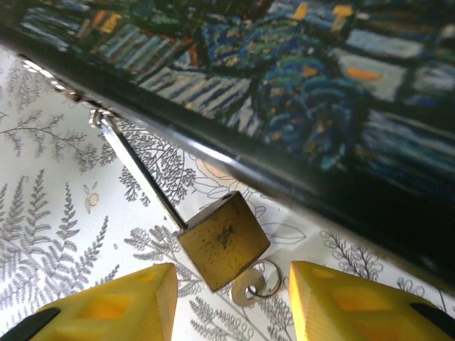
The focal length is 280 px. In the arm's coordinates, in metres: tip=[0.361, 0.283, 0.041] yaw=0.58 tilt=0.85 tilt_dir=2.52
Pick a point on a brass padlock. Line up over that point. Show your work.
Brass padlock: pixel (224, 247)
Where the gripper would land: (236, 275)
Offset right in the image ≈ -0.003 m
Offset up in the image ≈ 0.009 m
Image right, in the arm's axes = (cos(yaw), sin(yaw)) = (cos(0.58), sin(0.58)) = (0.836, 0.548)
Image up, in the arm's axes = (-sin(yaw), cos(yaw)) = (-0.548, 0.836)
Move = offset right × image right + offset up × image up = -0.003 × (0.836, 0.548) + 0.009 × (-0.548, 0.836) = (-0.007, 0.006) m
Goal = tip + move = (0.361, 0.283) + (-0.007, 0.006) = (0.354, 0.289) m
Distance to move = √((-0.007)² + 0.006²) = 0.009 m
Lined up already (within 0.02 m)? 0.009 < 0.02, so yes
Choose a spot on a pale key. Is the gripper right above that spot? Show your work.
Pale key: pixel (249, 289)
Where the gripper would land: (236, 275)
Offset right in the image ≈ -0.003 m
Offset up in the image ≈ -0.006 m
Image right, in the arm's axes = (cos(yaw), sin(yaw)) = (cos(0.58), sin(0.58)) = (0.836, 0.548)
Image up, in the arm's axes = (-sin(yaw), cos(yaw)) = (-0.548, 0.836)
Move = offset right × image right + offset up × image up = -0.003 × (0.836, 0.548) + (-0.006) × (-0.548, 0.836) = (0.001, -0.007) m
Goal = tip + move = (0.361, 0.283) + (0.001, -0.007) = (0.362, 0.276) m
Distance to move = √(0.001² + (-0.007)²) = 0.007 m
Lined up (within 0.02 m)? 0.007 < 0.02, so yes
